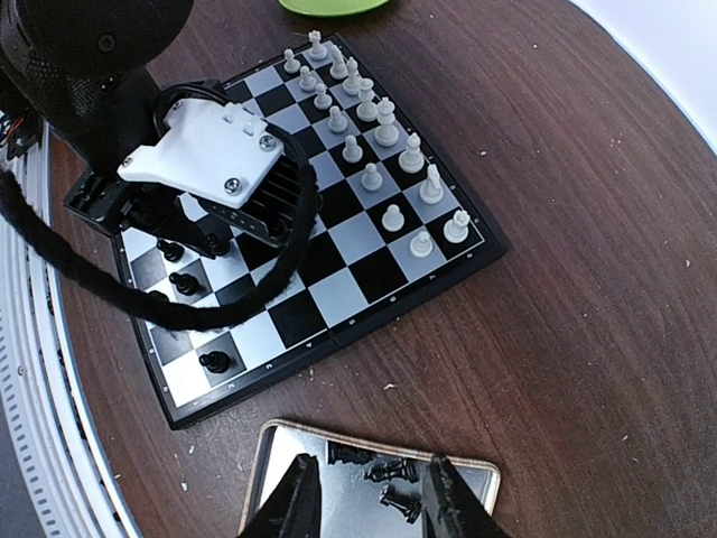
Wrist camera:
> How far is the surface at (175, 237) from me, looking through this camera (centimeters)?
Looks like 19.6 cm.
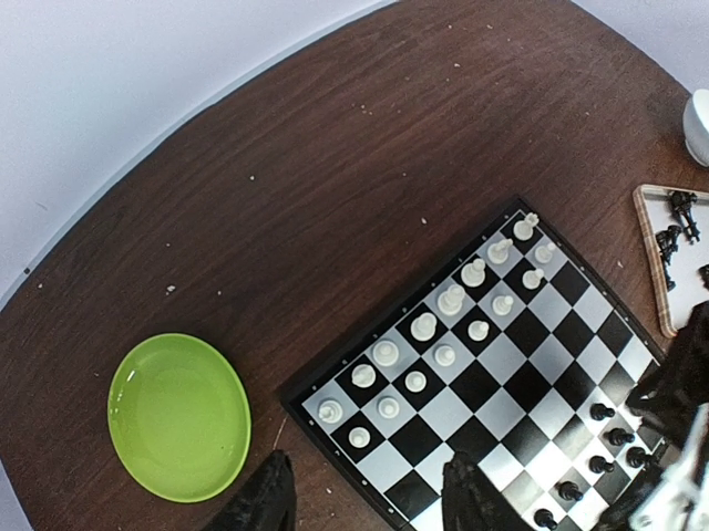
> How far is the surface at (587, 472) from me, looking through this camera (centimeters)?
Looks like 24.6 cm.
